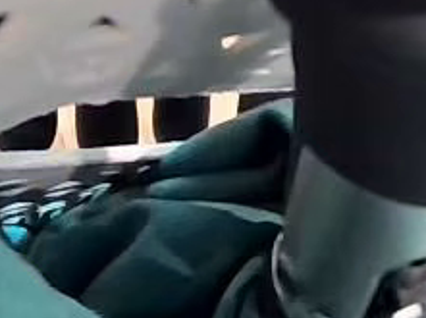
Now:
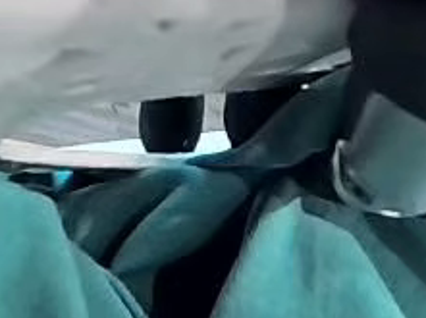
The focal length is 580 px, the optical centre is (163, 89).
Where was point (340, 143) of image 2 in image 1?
on the gripper
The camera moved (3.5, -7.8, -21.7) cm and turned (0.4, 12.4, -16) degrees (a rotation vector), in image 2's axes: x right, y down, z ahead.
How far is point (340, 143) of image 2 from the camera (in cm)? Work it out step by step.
Match in image 1: it moves with the camera, so can't triangulate
Estimated depth ≈ 9.5 cm
